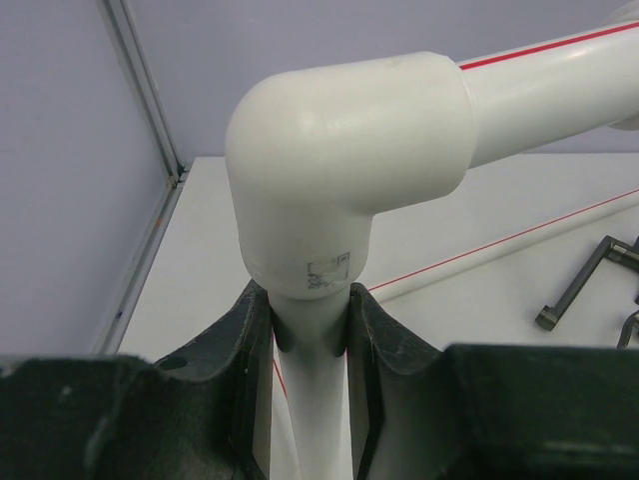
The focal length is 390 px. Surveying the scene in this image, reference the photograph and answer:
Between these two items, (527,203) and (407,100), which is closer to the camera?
(407,100)

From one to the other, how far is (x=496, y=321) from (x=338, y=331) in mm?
411

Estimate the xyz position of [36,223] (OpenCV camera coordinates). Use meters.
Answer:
(-0.312, -0.020, 0.426)

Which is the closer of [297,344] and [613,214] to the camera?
[297,344]

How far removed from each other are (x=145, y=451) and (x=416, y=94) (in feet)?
0.265

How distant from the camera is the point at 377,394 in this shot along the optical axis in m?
0.068

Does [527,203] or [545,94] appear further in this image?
[527,203]

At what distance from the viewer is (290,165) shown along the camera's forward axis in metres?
0.081

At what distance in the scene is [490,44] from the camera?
1.886 feet

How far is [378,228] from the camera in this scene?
0.589 meters

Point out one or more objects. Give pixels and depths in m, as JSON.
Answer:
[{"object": "pipe elbow", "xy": [349, 130], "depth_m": 0.081}]

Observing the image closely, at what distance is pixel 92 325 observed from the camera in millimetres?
517

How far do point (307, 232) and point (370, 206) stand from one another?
16mm

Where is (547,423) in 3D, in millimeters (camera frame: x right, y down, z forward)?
(18, 14, 31)

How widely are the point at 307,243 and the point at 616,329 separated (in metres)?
0.524

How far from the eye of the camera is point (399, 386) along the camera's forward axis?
0.053 meters

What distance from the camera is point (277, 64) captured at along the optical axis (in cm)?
60.7

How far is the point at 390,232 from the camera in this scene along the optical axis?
1.913ft
